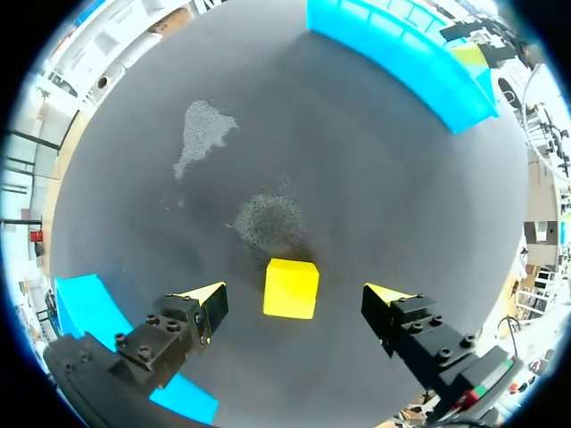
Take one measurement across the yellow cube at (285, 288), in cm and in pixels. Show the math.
Real span: about 2.9 cm
Edge pixels: (265, 286), (316, 292)
Span in pixels = sqrt((316 - 265)^2 + (292 - 286)^2) = 51 px
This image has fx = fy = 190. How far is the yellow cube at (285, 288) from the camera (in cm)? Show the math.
Distance from the camera = focal length * real span / span in pixels = 190 * 2.9 / 51 = 10.8 cm
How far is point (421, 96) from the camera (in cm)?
13.4
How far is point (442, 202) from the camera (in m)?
0.137
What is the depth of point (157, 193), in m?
0.129
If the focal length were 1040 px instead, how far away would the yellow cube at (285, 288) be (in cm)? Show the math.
Distance from the camera = focal length * real span / span in pixels = 1040 * 2.9 / 51 = 59.1 cm
